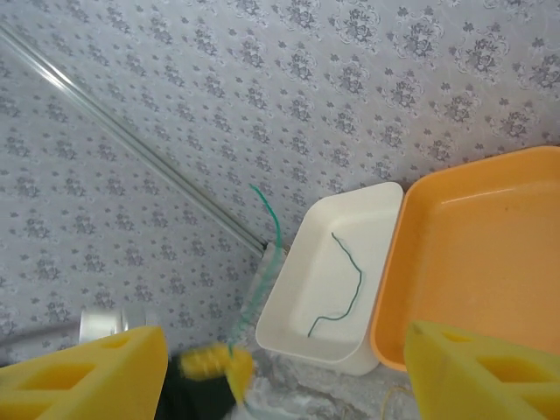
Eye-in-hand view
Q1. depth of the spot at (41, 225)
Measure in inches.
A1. 27.3 inches

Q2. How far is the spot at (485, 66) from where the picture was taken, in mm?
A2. 471 millimeters

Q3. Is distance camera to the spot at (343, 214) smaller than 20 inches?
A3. no

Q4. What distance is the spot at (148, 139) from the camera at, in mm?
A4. 856 millimeters

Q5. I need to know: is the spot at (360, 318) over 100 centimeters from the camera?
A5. no

